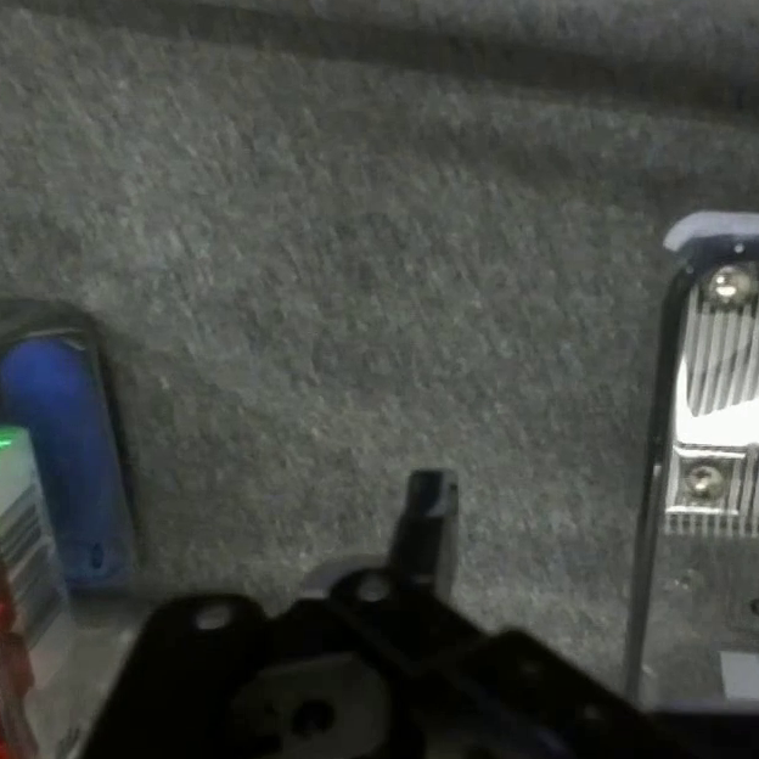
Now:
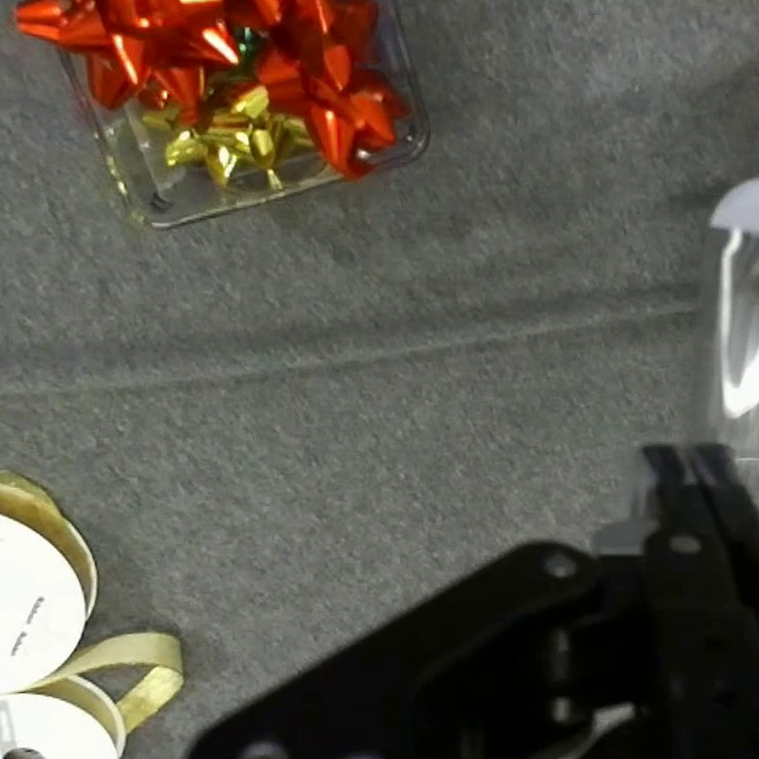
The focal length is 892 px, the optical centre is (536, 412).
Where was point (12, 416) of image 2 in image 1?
out of view
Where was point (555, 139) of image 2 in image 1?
hidden
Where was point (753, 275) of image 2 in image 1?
moved
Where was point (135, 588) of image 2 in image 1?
out of view
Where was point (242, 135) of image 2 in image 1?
out of view
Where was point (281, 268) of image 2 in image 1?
out of view
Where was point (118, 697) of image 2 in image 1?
out of view
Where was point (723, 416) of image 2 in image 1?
moved
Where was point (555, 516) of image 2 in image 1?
out of view
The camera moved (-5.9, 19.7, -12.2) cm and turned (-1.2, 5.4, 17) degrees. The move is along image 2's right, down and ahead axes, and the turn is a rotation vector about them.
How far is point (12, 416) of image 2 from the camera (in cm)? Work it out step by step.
Same point in image 1: out of view, so can't triangulate
Depth by eye ≈ 37.8 cm
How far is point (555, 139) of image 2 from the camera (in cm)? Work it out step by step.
Same point in image 1: hidden, so can't triangulate
Depth by eye ≈ 37.4 cm
